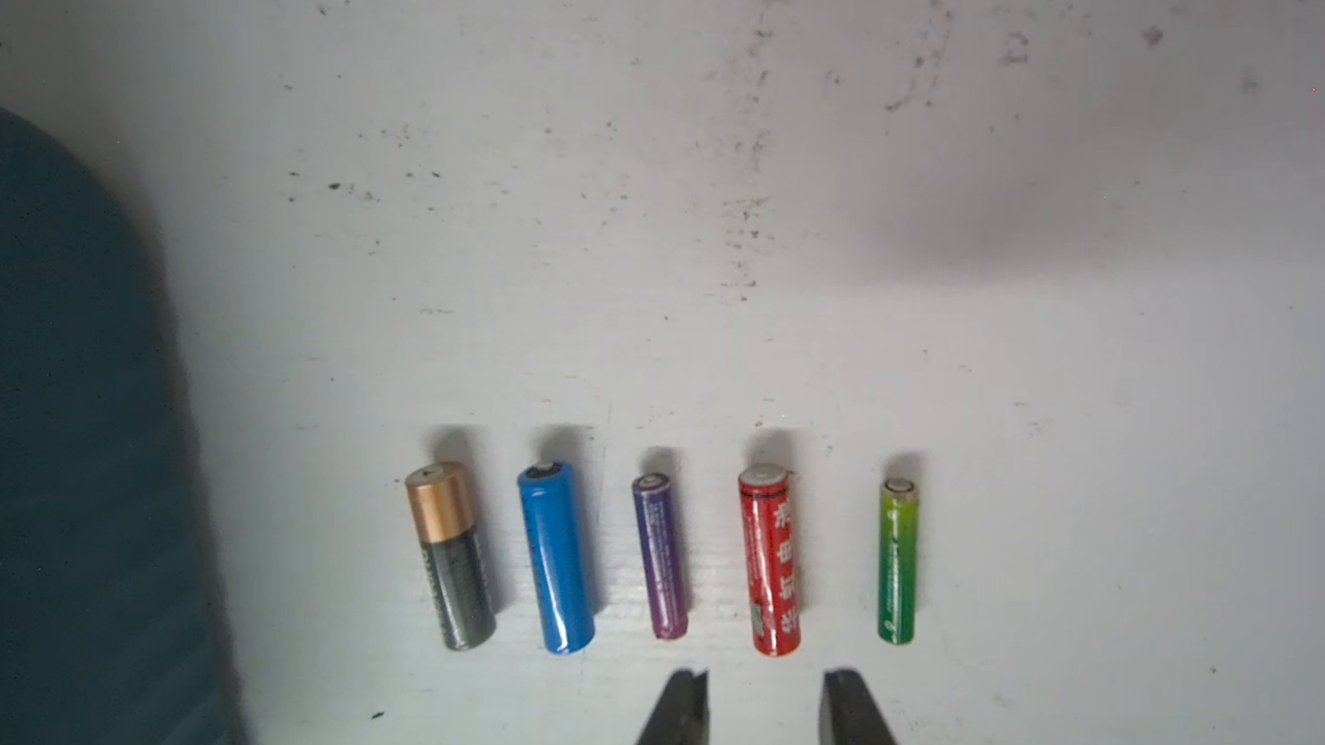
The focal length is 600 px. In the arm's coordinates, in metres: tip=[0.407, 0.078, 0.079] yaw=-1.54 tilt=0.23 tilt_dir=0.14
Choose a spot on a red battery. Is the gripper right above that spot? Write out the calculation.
Red battery: at (763, 485)
Spot straight below the gripper: (757, 515)
Error right in the image: about 0.001 m
Error up in the image: about 0.008 m
Image right, in the arm's axes = (cos(yaw), sin(yaw)) = (cos(-1.54), sin(-1.54)) = (0.031, -1.000)
Image up, in the arm's axes = (-sin(yaw), cos(yaw)) = (1.000, 0.031)
Move = error right * image right + error up * image up = 0.001 * (0.031, -1.000) + 0.008 * (1.000, 0.031) = (0.008, -0.001) m
Goal = tip + move = (0.407, 0.078) + (0.008, -0.001) = (0.415, 0.077) m
Distance to move = sqrt(0.008^2 + (-0.001)^2) = 0.008 m
Lined up (within 0.02 m)? 0.008 < 0.02, so yes
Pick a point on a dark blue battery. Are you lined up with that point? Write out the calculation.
Dark blue battery: at (548, 482)
Spot straight below the gripper: (757, 515)
Error right in the image: about -0.054 m
Error up in the image: about 0.008 m
Image right, in the arm's axes = (cos(yaw), sin(yaw)) = (cos(-1.54), sin(-1.54)) = (0.031, -1.000)
Image up, in the arm's axes = (-sin(yaw), cos(yaw)) = (1.000, 0.031)
Move = error right * image right + error up * image up = -0.054 * (0.031, -1.000) + 0.008 * (1.000, 0.031) = (0.006, 0.054) m
Goal = tip + move = (0.407, 0.078) + (0.006, 0.054) = (0.413, 0.132) m
Distance to move = sqrt(0.006^2 + 0.054^2) = 0.054 m
Lined up (within 0.02 m)? 0.054 >= 0.02, so no
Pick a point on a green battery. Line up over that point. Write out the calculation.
Green battery: at (901, 500)
Spot straight below the gripper: (757, 515)
Error right in the image: about 0.037 m
Error up in the image: about 0.003 m
Image right, in the arm's axes = (cos(yaw), sin(yaw)) = (cos(-1.54), sin(-1.54)) = (0.031, -1.000)
Image up, in the arm's axes = (-sin(yaw), cos(yaw)) = (1.000, 0.031)
Move = error right * image right + error up * image up = 0.037 * (0.031, -1.000) + 0.003 * (1.000, 0.031) = (0.004, -0.037) m
Goal = tip + move = (0.407, 0.078) + (0.004, -0.037) = (0.411, 0.041) m
Distance to move = sqrt(0.004^2 + (-0.037)^2) = 0.037 m
Lined up to begin with (within 0.02 m)? 0.037 >= 0.02, so no
